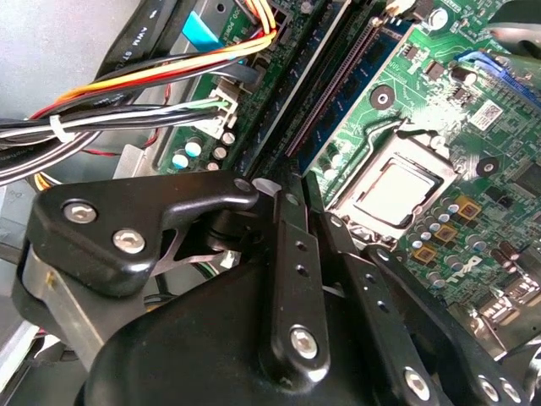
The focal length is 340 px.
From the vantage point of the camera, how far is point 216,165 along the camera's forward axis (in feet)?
0.545

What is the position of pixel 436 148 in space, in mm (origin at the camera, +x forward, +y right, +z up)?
(172, 86, 27)

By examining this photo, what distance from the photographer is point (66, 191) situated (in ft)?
0.251

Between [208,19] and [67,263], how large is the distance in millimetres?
126

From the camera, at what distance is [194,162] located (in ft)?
0.565

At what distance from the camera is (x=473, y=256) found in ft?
0.706

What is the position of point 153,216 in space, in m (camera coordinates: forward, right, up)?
(0.083, -0.029, -0.004)

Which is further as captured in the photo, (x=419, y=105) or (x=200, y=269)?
(x=200, y=269)

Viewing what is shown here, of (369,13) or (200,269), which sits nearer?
(369,13)

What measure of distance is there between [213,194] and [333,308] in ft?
0.157

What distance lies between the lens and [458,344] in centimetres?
8.8

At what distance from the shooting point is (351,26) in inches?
5.41

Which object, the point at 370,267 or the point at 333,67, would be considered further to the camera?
the point at 333,67

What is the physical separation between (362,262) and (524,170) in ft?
0.465

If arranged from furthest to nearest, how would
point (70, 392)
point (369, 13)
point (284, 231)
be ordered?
point (70, 392), point (369, 13), point (284, 231)

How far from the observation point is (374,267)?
104mm

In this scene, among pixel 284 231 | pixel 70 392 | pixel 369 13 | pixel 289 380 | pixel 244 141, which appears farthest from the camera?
pixel 70 392

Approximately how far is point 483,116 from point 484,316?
0.499 ft

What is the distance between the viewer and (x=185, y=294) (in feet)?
0.245

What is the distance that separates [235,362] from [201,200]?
0.049m

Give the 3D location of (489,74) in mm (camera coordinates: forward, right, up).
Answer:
(154, 102, 59)

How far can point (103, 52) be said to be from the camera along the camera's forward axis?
0.536 ft

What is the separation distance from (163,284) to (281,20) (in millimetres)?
186
